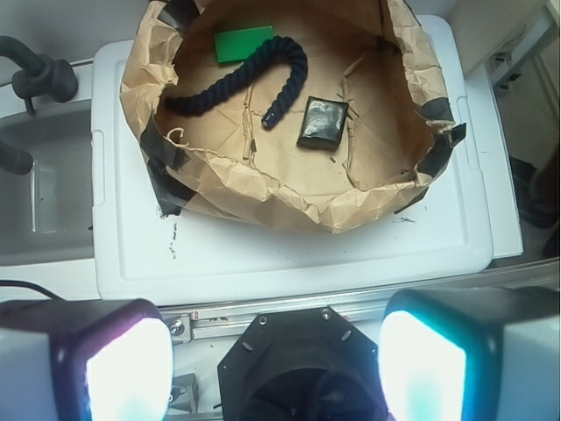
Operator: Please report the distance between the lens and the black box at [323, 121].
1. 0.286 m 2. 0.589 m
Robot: 1.
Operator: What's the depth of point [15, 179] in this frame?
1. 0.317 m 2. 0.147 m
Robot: 1.
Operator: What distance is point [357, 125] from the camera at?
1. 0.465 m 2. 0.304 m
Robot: 2.
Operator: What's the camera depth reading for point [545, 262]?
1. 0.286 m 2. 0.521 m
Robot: 1.
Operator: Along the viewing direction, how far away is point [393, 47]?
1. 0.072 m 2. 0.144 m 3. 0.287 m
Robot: 3.
